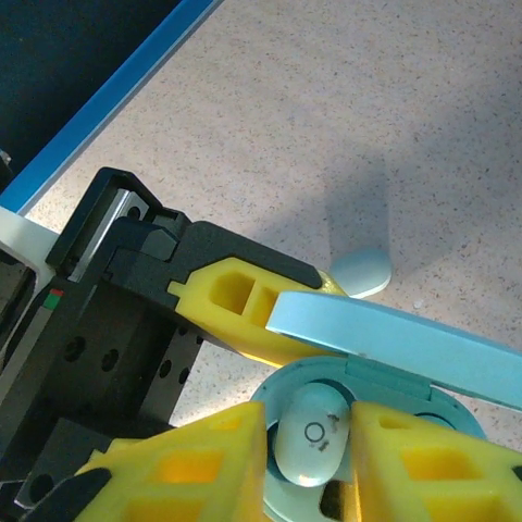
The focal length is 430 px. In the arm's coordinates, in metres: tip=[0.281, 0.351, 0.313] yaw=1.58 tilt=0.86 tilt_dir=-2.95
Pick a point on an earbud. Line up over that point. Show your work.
Earbud: pixel (311, 440)
Going straight down, the gripper lands at: (308, 423)
Gap right in the picture ≈ 0.001 m
Gap up in the picture ≈ -0.004 m
Picture right, in the arm's axes = (cos(yaw), sin(yaw)) = (cos(1.58), sin(1.58)) = (-0.009, 1.000)
Picture up, in the arm's axes = (-sin(yaw), cos(yaw)) = (-1.000, -0.009)
Move = gap right × picture right + gap up × picture up = 0.001 × (-0.009, 1.000) + (-0.004) × (-1.000, -0.009) = (0.004, 0.001) m
Target = tip + move = (0.281, 0.351) + (0.004, 0.001) = (0.285, 0.352) m
Length of the move = √(0.004² + 0.001²) = 0.004 m
Already lined up (within 0.02 m)? 0.004 < 0.02, so yes
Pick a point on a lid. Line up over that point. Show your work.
Lid: pixel (470, 364)
Going straight down, the gripper lands at: (308, 423)
Gap right in the picture ≈ 0.032 m
Gap up in the picture ≈ 0.008 m
Picture right, in the arm's axes = (cos(yaw), sin(yaw)) = (cos(1.58), sin(1.58)) = (-0.009, 1.000)
Picture up, in the arm's axes = (-sin(yaw), cos(yaw)) = (-1.000, -0.009)
Move = gap right × picture right + gap up × picture up = 0.032 × (-0.009, 1.000) + 0.008 × (-1.000, -0.009) = (-0.008, 0.032) m
Target = tip + move = (0.281, 0.351) + (-0.008, 0.032) = (0.273, 0.383) m
Length of the move = √((-0.008)² + 0.032²) = 0.033 m
Already lined up (within 0.02 m)? 0.033 ≥ 0.02, so no
